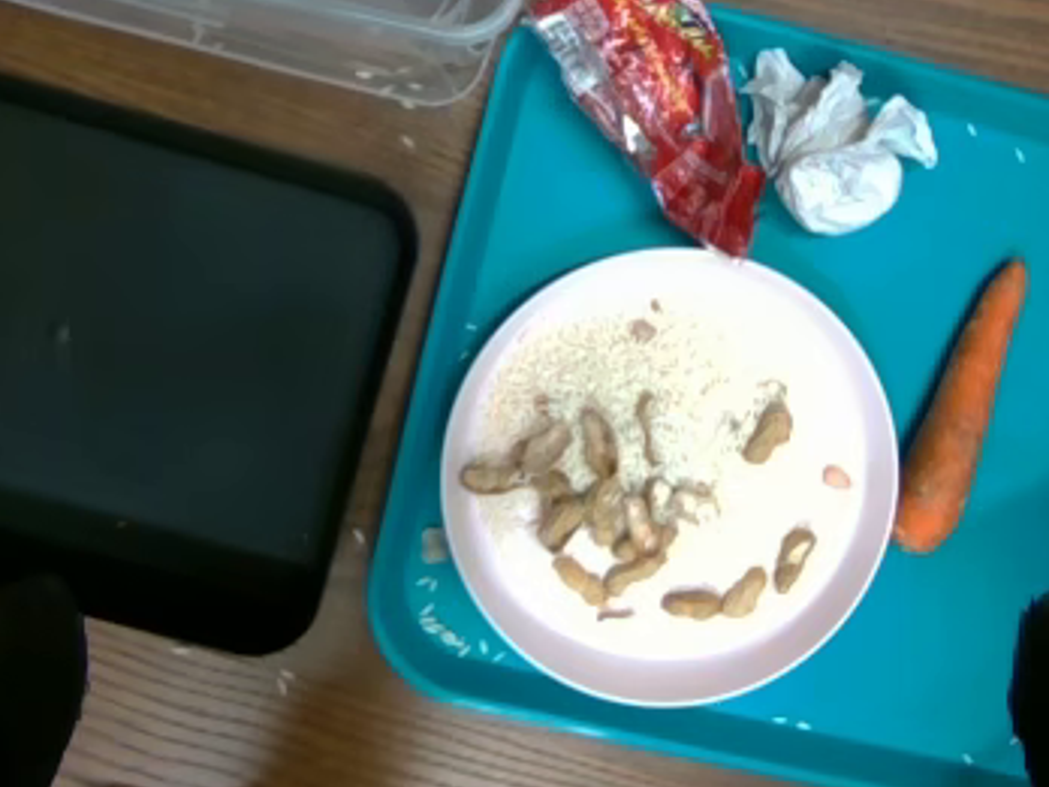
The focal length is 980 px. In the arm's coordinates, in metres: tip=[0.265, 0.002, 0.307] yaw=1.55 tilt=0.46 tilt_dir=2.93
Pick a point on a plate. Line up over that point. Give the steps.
Plate: pixel (631, 670)
Going straight down, the gripper lands at: (477, 366)
Error right in the picture ~ 0.064 m
Error up in the picture ~ -0.126 m
Picture right, in the arm's axes = (cos(yaw), sin(yaw)) = (cos(1.55), sin(1.55)) = (0.021, 1.000)
Picture up, in the arm's axes = (-sin(yaw), cos(yaw)) = (-1.000, 0.021)
Move = error right * picture right + error up * picture up = 0.064 * (0.021, 1.000) + (-0.126) * (-1.000, 0.021) = (0.127, 0.061) m
Target = tip + move = (0.265, 0.002) + (0.127, 0.061) = (0.392, 0.063) m
Distance to move = sqrt(0.127**2 + 0.061**2) = 0.141 m
Lined up before moving (within 0.02 m)? 0.141 >= 0.02, so no
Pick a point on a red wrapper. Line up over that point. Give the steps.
Red wrapper: pixel (625, 28)
Going straight down, the gripper lands at: (477, 366)
Error right in the picture ~ 0.056 m
Error up in the picture ~ 0.133 m
Picture right, in the arm's axes = (cos(yaw), sin(yaw)) = (cos(1.55), sin(1.55)) = (0.021, 1.000)
Picture up, in the arm's axes = (-sin(yaw), cos(yaw)) = (-1.000, 0.021)
Move = error right * picture right + error up * picture up = 0.056 * (0.021, 1.000) + 0.133 * (-1.000, 0.021) = (-0.132, 0.059) m
Target = tip + move = (0.265, 0.002) + (-0.132, 0.059) = (0.133, 0.061) m
Distance to move = sqrt((-0.132)**2 + 0.059**2) = 0.145 m
Lined up before moving (within 0.02 m)? 0.145 >= 0.02, so no
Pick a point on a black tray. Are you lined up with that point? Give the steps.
Black tray: pixel (1, 300)
Going straight down, the gripper lands at: (477, 366)
Error right in the picture ~ -0.193 m
Error up in the picture ~ 0.024 m
Picture right, in the arm's axes = (cos(yaw), sin(yaw)) = (cos(1.55), sin(1.55)) = (0.021, 1.000)
Picture up, in the arm's axes = (-sin(yaw), cos(yaw)) = (-1.000, 0.021)
Move = error right * picture right + error up * picture up = -0.193 * (0.021, 1.000) + 0.024 * (-1.000, 0.021) = (-0.028, -0.192) m
Target = tip + move = (0.265, 0.002) + (-0.028, -0.192) = (0.237, -0.190) m
Distance to move = sqrt((-0.028)**2 + (-0.192)**2) = 0.194 m
Lined up (within 0.02 m)? 0.194 >= 0.02, so no
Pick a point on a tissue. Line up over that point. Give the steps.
Tissue: pixel (833, 149)
Going straight down, the gripper lands at: (477, 366)
Error right in the picture ~ 0.139 m
Error up in the picture ~ 0.088 m
Picture right, in the arm's axes = (cos(yaw), sin(yaw)) = (cos(1.55), sin(1.55)) = (0.021, 1.000)
Picture up, in the arm's axes = (-sin(yaw), cos(yaw)) = (-1.000, 0.021)
Move = error right * picture right + error up * picture up = 0.139 * (0.021, 1.000) + 0.088 * (-1.000, 0.021) = (-0.085, 0.141) m
Target = tip + move = (0.265, 0.002) + (-0.085, 0.141) = (0.180, 0.143) m
Distance to move = sqrt((-0.085)**2 + 0.141**2) = 0.165 m
Lined up before moving (within 0.02 m)? 0.165 >= 0.02, so no
